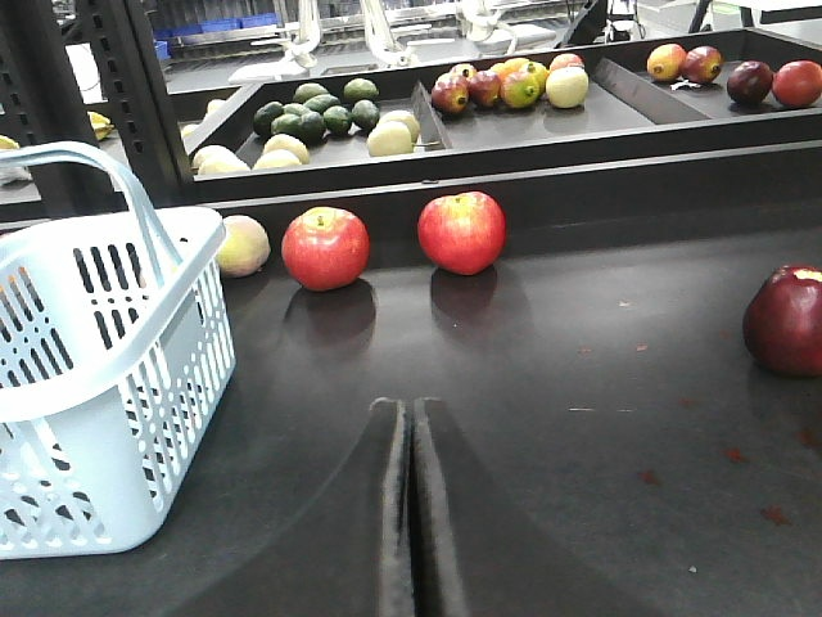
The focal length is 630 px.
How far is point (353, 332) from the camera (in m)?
0.649
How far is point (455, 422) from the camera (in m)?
0.508
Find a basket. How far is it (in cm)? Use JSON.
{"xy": [118, 350], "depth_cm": 36.0}
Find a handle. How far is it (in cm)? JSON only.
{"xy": [61, 151], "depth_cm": 39.0}
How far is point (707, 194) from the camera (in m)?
0.796
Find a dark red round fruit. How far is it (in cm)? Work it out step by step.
Pixel: (752, 77)
Edges: (732, 73), (769, 91)
Span in pixels = sqrt((769 - 732)**2 + (91 - 73)**2) = 41 px
Actual span ~ 7.2 cm
Depth = focal length * actual span / span in pixels = 630 * 7.2 / 41 = 110.6 cm
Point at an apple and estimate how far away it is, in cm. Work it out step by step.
Pixel: (326, 244)
Edges: (281, 249), (369, 249)
Span in pixels = 369 - 281 = 88 px
Actual span ~ 9.7 cm
Depth = focal length * actual span / span in pixels = 630 * 9.7 / 88 = 69.4 cm
